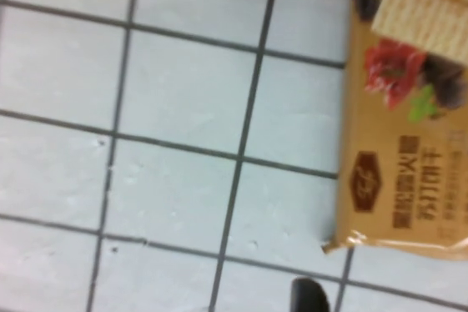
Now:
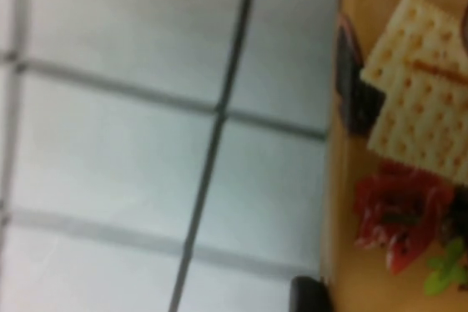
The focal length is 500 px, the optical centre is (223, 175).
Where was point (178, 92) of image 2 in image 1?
[231, 38]
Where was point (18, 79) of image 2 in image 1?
[129, 34]
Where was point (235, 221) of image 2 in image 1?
[274, 130]
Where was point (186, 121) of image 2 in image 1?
[237, 58]
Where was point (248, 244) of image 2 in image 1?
[284, 147]
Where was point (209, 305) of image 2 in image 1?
[258, 195]
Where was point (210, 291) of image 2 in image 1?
[258, 184]
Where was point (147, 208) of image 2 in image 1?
[212, 123]
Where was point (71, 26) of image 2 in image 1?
out of view
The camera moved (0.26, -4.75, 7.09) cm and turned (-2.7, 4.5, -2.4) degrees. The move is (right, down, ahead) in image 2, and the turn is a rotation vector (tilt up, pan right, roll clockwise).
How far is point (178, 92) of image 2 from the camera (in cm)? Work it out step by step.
Match in image 1: (231, 38)
Lens distortion: small
With the camera's turn undone = (231, 38) rotated by (2.7, -4.5, 2.4) degrees = (198, 12)
Disparity in y = 12 - 92 = -80 px
Pixels from centre = 12 - 175 = -163 px
Depth = (focal length * move down - pixels from centre * move ahead) / disparity = (500 * (-4.75) - (-163) * 7.09) / (-80) = (-2375 - (-1155.67)) / (-80) = -1219.33 / (-80) = 15.2 cm
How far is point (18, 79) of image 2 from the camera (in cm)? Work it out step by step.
Match in image 1: (129, 34)
Lens distortion: small
With the camera's turn undone = (129, 34) rotated by (2.7, -4.5, 2.4) degrees = (93, 1)
Disparity in y = 1 - 79 = -78 px
Pixels from centre = 1 - 175 = -174 px
Depth = (focal length * move down - pixels from centre * move ahead) / disparity = (500 * (-4.75) - (-174) * 7.09) / (-78) = (-2375 - (-1233.66)) / (-78) = -1141.34 / (-78) = 14.6 cm
